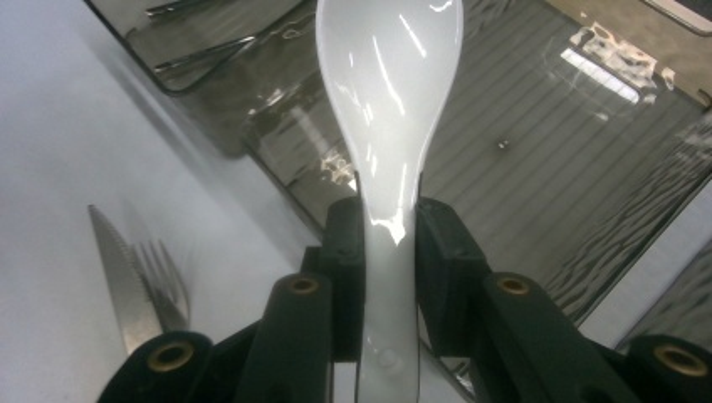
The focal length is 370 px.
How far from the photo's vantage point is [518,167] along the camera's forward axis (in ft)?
0.764

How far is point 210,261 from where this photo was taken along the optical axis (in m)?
0.224

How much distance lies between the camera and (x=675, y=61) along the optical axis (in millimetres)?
241

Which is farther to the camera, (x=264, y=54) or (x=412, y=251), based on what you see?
(x=264, y=54)

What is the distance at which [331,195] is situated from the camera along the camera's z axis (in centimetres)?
23.3

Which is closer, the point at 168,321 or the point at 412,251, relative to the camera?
the point at 412,251

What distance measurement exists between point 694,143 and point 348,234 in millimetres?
268

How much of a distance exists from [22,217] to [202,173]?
0.399 ft

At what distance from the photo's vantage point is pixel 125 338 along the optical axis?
19.6 cm

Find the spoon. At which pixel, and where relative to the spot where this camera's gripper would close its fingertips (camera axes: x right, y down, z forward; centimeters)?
(390, 76), offset (-0.1, -3.6, -2.6)

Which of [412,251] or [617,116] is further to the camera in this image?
[617,116]

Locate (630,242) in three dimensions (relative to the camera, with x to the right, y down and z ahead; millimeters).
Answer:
(115, 17, 151)

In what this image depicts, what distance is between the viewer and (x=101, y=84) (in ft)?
0.898

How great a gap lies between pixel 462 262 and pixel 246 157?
0.672 feet

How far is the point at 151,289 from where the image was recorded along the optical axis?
0.211 meters

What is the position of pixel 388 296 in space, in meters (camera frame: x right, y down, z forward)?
(0.008, 0.023, 0.087)

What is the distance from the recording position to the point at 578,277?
0.547 ft

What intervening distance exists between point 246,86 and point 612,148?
230 mm
